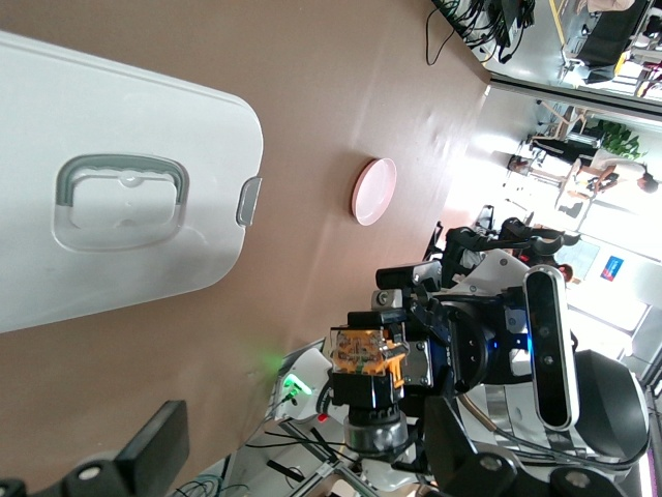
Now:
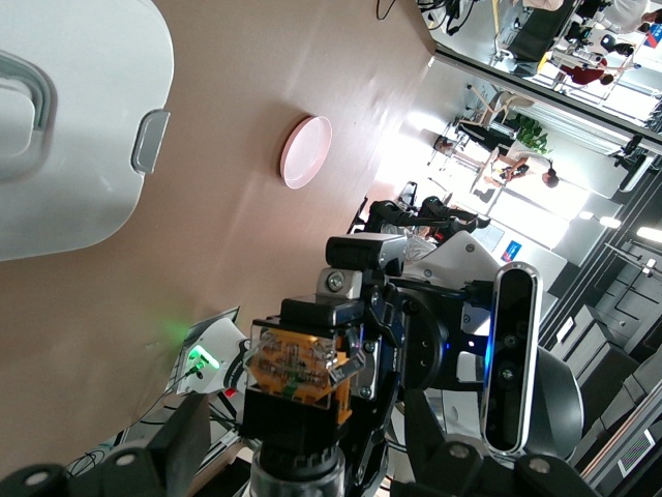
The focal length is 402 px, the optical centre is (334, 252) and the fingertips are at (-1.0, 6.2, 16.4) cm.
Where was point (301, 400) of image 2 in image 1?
[367, 373]
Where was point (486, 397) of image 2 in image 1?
[534, 381]
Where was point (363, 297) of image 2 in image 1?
[405, 306]
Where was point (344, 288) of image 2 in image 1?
[389, 301]
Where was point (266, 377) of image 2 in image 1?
[344, 363]
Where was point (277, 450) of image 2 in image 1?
[358, 410]
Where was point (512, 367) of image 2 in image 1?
[552, 354]
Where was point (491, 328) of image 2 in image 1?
[527, 324]
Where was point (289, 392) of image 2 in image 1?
[359, 370]
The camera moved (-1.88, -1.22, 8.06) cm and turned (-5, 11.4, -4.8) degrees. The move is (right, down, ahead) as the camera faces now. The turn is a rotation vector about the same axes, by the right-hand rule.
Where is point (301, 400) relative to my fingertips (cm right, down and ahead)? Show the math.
Same point in image 1: (367, 373)
Lens distortion: small
Without the rotation = (367, 373) rotated by (5, -11.4, 4.8) degrees = (278, 335)
Shift in y = 335 - 400 = -65 px
Pixels from centre = 335 - 252 = 83 px
Depth = (focal length × move down - pixels from centre × move ahead) / shift = (402 × (-1.22) - 83 × 8.06) / (-65) = (-490.44 - 668.98) / (-65) = -1159.42 / (-65) = 17.8 cm
Right of the camera = (x - centre x) × depth / focal length = (301 - 334) × 17.8 / 402 = -1.5 cm
Down from the camera = (y - centre y) × depth / focal length = (400 - 252) × 17.8 / 402 = 6.6 cm
Offset = (right, down, depth) - fingertips = (-1.5, 6.6, 17.8) - (-1.0, 6.2, 16.4) = (-0.5, 0.4, 1.4) cm
Between the fingers? maybe
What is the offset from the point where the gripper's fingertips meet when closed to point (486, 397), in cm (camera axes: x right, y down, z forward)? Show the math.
Same point in image 1: (534, 381)
Lens distortion: small
Without the rotation = (534, 381) rotated by (5, -11.4, 4.8) degrees = (430, 347)
Shift in x = 430 - 486 = -56 px
Pixels from centre = 430 - 334 = 96 px
Depth = (focal length × move right - pixels from centre × move ahead) / shift = (402 × (-1.88) - 96 × 8.06) / (-56) = (-755.76 - 773.76) / (-56) = -1529.52 / (-56) = 27.3 cm
Right of the camera = (x - centre x) × depth / focal length = (486 - 334) × 27.3 / 402 = 10.3 cm
Down from the camera = (y - centre y) × depth / focal length = (397 - 252) × 27.3 / 402 = 9.8 cm
Offset = (right, down, depth) - fingertips = (10.3, 9.8, 27.3) - (-1.0, 6.2, 16.4) = (11.3, 3.6, 10.9) cm
Between the fingers? no
